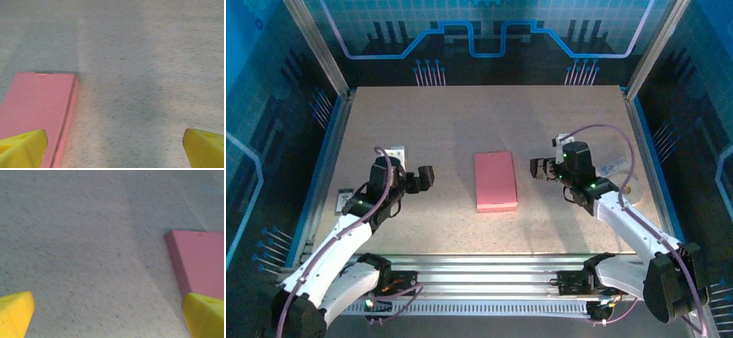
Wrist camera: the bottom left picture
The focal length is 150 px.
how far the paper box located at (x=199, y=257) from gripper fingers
approx. 26.1 cm

